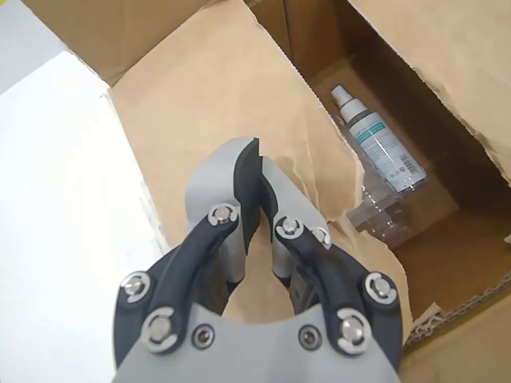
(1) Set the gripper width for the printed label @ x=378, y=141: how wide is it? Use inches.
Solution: 1.4 inches.
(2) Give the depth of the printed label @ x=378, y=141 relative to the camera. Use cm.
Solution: 26.0 centimeters.
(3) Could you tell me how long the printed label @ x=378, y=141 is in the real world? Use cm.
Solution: 8.3 centimeters.
